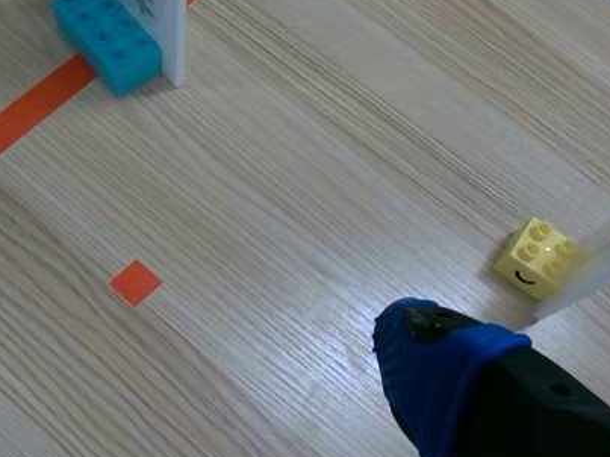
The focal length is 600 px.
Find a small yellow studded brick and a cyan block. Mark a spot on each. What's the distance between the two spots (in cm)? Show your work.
Small yellow studded brick: at (536, 261), depth ~ 33.5 cm
Cyan block: at (96, 20), depth ~ 33.9 cm
Gap across the image ~ 28.8 cm
Depth gap = 33.9 - 33.5 = 0.4 cm
Distance = sqrt(gap across the image**2 + depth gap**2) = sqrt(28.8**2 + 0.4**2) = 28.8 cm
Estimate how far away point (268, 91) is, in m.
0.368
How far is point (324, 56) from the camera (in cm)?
38.3
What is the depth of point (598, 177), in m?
0.381
